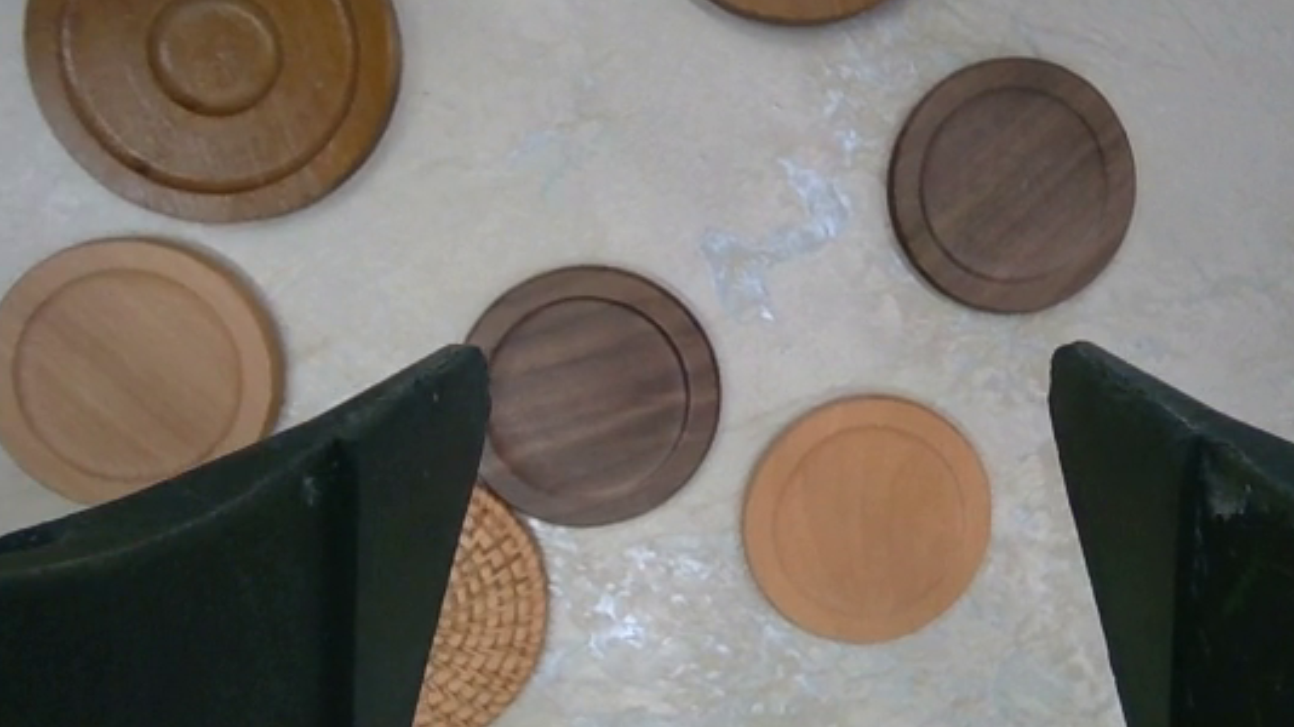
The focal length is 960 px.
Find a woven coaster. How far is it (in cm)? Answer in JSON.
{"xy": [485, 648], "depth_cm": 32.7}
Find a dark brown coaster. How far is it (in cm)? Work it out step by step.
Position in the image: (1014, 163)
Edge pixels: (1012, 59), (1012, 311)
Apparent size = 311 − 59 = 252 px
Real size ≈ 8.8 cm
Distance from the camera = focal length × real size ÷ apparent size = 960 × 8.8 ÷ 252 = 33.5 cm
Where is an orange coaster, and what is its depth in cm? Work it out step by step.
Position in the image: (868, 500)
Edge pixels: (745, 519), (989, 519)
Apparent size = 989 − 745 = 244 px
Real size ≈ 8.9 cm
Distance from the camera = focal length × real size ÷ apparent size = 960 × 8.9 ÷ 244 = 35.0 cm
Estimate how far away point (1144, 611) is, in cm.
11.3
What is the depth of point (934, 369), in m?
0.34
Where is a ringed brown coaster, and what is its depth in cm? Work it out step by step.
Position in the image: (212, 30)
Edge pixels: (27, 44), (398, 44)
Apparent size = 398 − 27 = 371 px
Real size ≈ 11.1 cm
Distance from the camera = focal length × real size ÷ apparent size = 960 × 11.1 ÷ 371 = 28.7 cm
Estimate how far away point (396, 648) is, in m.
0.11
